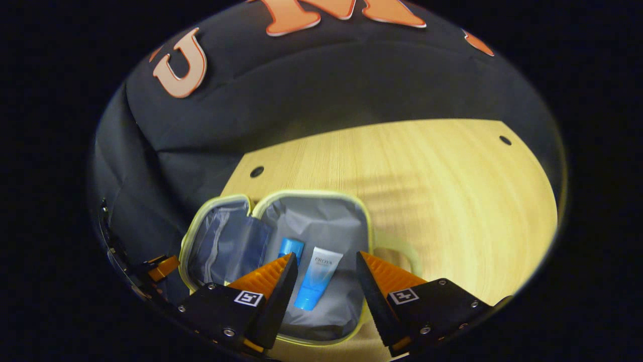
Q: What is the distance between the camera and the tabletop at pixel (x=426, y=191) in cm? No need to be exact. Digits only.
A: 29
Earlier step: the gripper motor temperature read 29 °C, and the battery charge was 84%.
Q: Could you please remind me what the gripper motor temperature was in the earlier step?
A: 29 °C
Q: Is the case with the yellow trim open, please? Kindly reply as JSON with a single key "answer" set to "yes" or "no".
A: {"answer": "yes"}
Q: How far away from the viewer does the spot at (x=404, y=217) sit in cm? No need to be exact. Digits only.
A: 27
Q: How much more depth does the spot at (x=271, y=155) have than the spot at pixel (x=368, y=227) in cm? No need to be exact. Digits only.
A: 33
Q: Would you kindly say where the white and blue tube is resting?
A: The white and blue tube is inside the open case on the table.
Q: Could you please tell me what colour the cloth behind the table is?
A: Black
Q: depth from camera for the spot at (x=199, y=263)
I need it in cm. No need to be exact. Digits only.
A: 27
